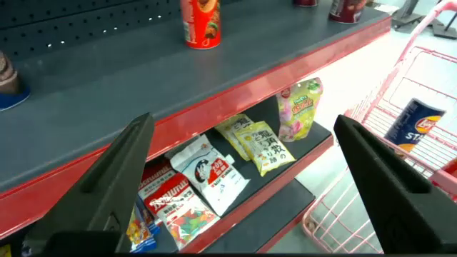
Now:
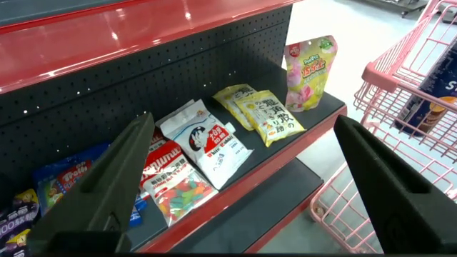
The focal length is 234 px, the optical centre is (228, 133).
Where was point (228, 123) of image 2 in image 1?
[228, 155]
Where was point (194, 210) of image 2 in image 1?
[200, 234]
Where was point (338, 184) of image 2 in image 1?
[328, 200]
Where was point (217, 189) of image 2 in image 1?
[219, 216]
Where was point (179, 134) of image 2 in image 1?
[186, 167]
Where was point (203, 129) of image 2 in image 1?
[206, 162]
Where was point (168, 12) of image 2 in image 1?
[186, 120]
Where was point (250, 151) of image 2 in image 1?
[247, 181]
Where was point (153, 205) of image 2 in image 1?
[165, 231]
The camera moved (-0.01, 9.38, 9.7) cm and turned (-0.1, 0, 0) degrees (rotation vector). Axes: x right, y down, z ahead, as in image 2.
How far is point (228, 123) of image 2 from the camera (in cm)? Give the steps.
Same point in image 1: (228, 155)
Lens distortion: small
With the camera's turn undone = (228, 155) rotated by (0.1, 0, 0) degrees = (228, 155)
Shift in y = 155 - 123 = 32 px
Pixels from centre = 155 - 133 = 22 px
Depth = (focal length * move down - pixels from centre * move ahead) / shift = (234 * 9.38 - 22 * 9.7) / 32 = (2194.92 - 213.4) / 32 = 1981.52 / 32 = 61.9 cm
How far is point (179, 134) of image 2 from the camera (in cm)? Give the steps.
Same point in image 1: (186, 167)
Lens distortion: small
With the camera's turn undone = (186, 167) rotated by (0.1, 0, 0) degrees = (186, 167)
Shift in y = 167 - 134 = 33 px
Pixels from centre = 167 - 133 = 34 px
Depth = (focal length * move down - pixels from centre * move ahead) / shift = (234 * 9.38 - 34 * 9.7) / 33 = (2194.92 - 329.8) / 33 = 1865.12 / 33 = 56.5 cm
